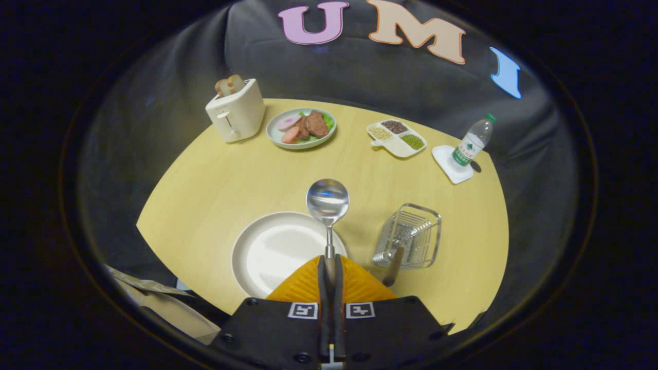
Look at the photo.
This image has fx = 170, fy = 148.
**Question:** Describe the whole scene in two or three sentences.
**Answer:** A gripper holds a shiny metal spoon over a light yellow table. On the table are an empty pale plate, a wire basket with a utensil in it, a cream toaster with bread, a plate of food, a small divided dish and a bottle with a green cap on a white coaster. Large colourful letters spelling UMI are on the dark backdrop behind.

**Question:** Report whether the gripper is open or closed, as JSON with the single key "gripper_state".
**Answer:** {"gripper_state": "closed"}

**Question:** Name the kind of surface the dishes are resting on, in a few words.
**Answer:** A light yellow wooden-looking tabletop

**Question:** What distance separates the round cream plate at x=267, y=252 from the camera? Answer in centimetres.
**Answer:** 27.9 centimetres

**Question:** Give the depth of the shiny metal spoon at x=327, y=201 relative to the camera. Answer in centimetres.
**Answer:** 16.2 centimetres

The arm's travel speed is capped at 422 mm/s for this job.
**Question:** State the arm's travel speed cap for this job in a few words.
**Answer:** 422 mm/s

